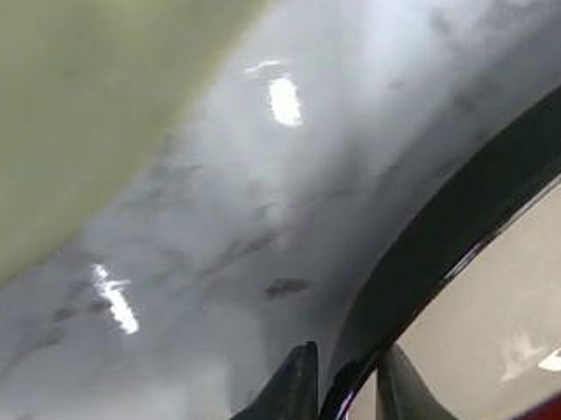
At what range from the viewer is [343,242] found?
5.43 inches

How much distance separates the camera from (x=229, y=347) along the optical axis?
147 mm

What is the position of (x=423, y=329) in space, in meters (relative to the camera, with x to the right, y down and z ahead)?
(0.036, 0.030, 0.166)

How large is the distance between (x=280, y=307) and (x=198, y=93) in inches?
2.40

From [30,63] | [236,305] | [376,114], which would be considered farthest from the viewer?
[236,305]

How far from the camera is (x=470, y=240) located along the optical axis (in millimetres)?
113

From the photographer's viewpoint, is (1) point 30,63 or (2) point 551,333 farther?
(2) point 551,333

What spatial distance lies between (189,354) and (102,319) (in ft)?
0.084

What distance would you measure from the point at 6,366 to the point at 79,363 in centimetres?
1.3

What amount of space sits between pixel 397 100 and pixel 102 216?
51mm

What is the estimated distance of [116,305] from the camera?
120mm

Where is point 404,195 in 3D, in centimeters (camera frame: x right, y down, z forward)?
(2.5, -0.3, 13.6)

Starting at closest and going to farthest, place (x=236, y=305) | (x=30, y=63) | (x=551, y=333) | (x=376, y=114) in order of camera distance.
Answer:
(x=30, y=63), (x=376, y=114), (x=236, y=305), (x=551, y=333)

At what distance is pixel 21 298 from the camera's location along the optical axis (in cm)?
11.0

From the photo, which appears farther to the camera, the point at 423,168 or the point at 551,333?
the point at 551,333

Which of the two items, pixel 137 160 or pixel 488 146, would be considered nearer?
pixel 137 160

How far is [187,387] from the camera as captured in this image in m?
0.150

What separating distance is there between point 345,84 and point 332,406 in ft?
0.207

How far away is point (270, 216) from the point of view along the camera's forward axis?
0.400 feet

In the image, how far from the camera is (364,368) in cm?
12.6

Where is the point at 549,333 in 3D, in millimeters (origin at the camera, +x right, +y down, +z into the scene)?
(87, 40, 212)

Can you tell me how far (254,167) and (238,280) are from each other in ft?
0.093

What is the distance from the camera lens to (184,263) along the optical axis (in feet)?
0.397
